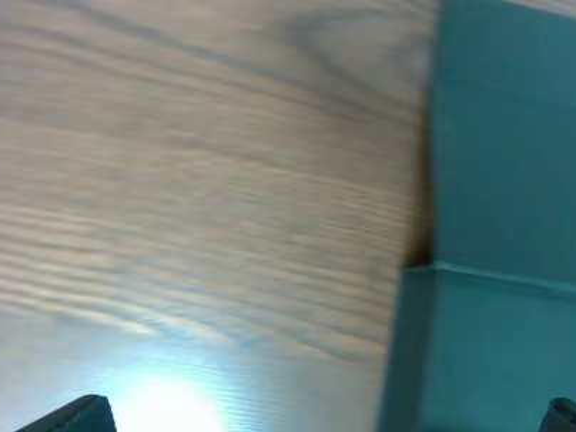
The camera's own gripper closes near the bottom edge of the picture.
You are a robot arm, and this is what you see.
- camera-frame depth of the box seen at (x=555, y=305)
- Estimated at 0.389 m.
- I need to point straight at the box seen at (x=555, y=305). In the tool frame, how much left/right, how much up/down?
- The gripper should go 0.196 m right and 0.135 m down.
